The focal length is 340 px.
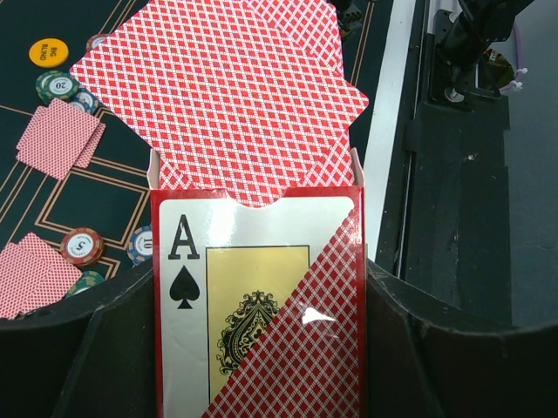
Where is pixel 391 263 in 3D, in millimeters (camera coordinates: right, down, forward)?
(138, 61, 414)

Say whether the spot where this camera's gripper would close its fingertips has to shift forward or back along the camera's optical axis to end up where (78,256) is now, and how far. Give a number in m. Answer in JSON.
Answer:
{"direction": "forward", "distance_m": 0.210}

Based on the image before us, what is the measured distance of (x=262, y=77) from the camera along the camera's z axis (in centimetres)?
11.6

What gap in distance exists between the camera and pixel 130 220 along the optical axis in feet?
1.295

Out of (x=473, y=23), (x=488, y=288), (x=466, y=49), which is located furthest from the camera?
(x=466, y=49)

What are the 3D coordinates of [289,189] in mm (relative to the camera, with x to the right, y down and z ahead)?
(4, -7, 104)

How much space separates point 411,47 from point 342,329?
1.910 feet

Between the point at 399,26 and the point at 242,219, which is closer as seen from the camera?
the point at 242,219

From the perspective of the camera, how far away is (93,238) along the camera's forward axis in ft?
1.207

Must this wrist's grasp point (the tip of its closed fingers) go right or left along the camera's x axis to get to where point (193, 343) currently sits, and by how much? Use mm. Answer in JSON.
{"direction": "left", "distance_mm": 18}

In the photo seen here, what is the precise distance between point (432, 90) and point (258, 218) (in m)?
0.501

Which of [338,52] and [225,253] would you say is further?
[338,52]

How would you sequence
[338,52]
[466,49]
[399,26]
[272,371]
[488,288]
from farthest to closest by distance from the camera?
1. [399,26]
2. [466,49]
3. [488,288]
4. [338,52]
5. [272,371]

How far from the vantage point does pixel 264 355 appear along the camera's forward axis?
0.326 feet

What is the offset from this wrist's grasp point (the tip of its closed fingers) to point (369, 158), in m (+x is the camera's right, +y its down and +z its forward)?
(0.128, -0.089, 0.309)

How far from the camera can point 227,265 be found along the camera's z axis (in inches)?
3.96

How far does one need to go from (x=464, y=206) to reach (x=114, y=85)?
45.1 centimetres

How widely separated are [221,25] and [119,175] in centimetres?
33.9

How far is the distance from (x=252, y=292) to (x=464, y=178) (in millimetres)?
452

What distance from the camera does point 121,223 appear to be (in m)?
0.392

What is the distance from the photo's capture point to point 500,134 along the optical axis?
1.631ft

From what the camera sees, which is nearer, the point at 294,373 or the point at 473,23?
the point at 294,373

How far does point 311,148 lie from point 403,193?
0.372m

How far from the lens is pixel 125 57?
0.378 feet

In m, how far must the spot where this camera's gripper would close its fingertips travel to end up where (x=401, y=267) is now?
0.309

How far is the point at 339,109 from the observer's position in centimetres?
11.6

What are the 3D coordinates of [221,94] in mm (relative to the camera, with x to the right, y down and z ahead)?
(-18, -39, 114)
